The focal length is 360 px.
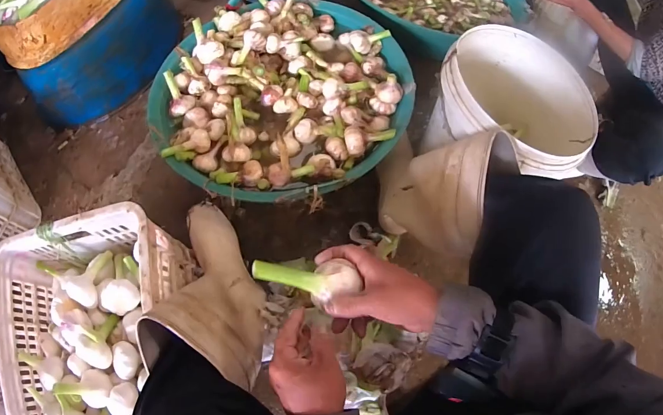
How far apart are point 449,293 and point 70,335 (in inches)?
20.97

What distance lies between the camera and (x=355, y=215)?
0.715 metres

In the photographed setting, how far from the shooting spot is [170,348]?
370 mm

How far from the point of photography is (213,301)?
1.501 feet

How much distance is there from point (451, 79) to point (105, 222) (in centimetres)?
56.0

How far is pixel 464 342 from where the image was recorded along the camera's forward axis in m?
0.299

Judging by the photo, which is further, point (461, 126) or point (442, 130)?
point (442, 130)

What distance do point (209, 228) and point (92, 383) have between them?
345 millimetres

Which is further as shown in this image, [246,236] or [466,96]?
[246,236]

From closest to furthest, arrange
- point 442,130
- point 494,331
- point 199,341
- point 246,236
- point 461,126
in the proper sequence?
1. point 494,331
2. point 199,341
3. point 461,126
4. point 442,130
5. point 246,236

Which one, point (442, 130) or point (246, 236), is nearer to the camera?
point (442, 130)

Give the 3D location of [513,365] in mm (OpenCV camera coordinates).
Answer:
(176, 148, 285)

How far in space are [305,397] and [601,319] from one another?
798 millimetres

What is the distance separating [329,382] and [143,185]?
650 millimetres

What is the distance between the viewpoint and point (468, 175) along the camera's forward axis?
0.454m

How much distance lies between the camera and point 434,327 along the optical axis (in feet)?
1.026

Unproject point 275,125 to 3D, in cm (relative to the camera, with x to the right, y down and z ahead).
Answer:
(-10.6, -15.7, 66.3)

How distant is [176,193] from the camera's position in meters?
0.725

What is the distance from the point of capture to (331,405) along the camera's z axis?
286 mm

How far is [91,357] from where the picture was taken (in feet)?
1.284

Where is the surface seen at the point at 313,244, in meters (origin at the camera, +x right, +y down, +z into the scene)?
(-0.036, 0.074, 0.704)

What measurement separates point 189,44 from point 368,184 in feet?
1.672

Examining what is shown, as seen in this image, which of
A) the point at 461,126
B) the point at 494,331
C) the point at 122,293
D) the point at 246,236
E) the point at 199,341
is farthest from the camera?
the point at 246,236
